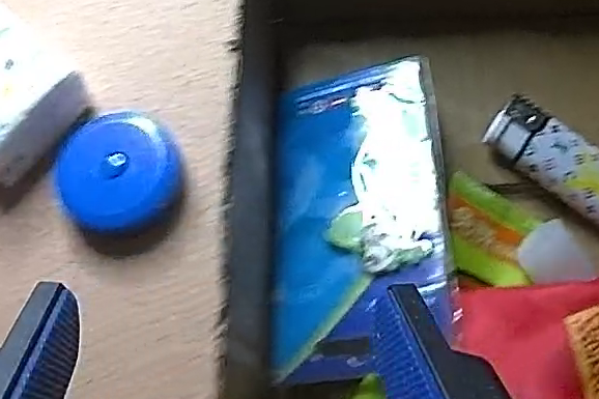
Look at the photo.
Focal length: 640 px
In terms of width, is the blue cap at pixel (x=118, y=172) smaller than 0.067 m? Return a boolean.
Answer:
true
In the camera's frame, what displacement brings the green packet at pixel (x=487, y=224) to where the blue cap at pixel (x=118, y=172) is? Give left/right, up/down and forward/back. Give it in metres.
Answer:
left 0.130 m, up 0.016 m, forward 0.035 m
With the box at pixel (x=361, y=177) as the reference, is the green packet to its left or right in the image?
Answer:
right
